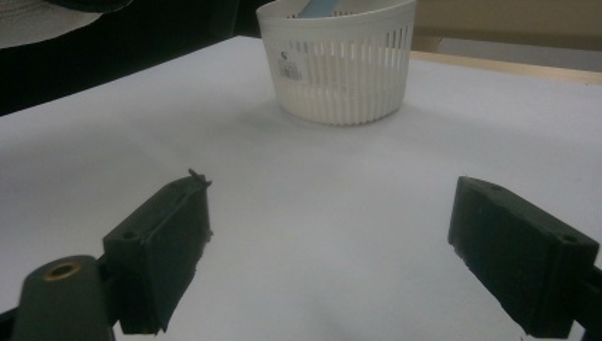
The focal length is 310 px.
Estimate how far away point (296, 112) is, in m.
0.32
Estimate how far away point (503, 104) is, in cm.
30.1
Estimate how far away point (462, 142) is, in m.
0.26
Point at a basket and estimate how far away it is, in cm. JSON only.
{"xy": [341, 64], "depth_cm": 26.4}
